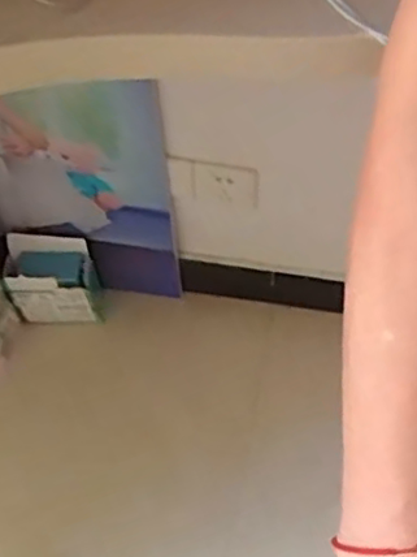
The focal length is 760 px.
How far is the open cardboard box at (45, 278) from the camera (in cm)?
117.2
